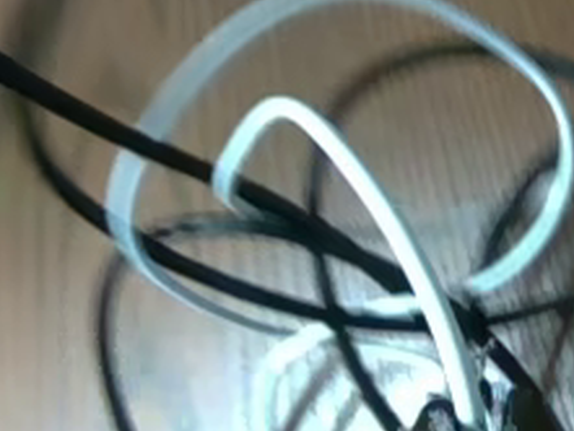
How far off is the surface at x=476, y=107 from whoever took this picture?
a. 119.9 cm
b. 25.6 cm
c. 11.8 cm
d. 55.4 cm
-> b.
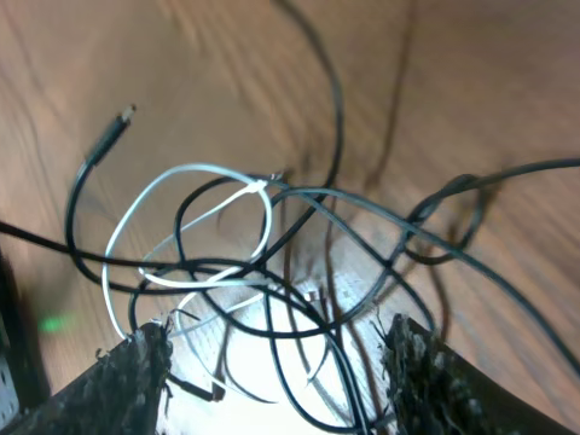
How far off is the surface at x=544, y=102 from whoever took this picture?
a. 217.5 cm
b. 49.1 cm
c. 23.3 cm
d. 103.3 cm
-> c.
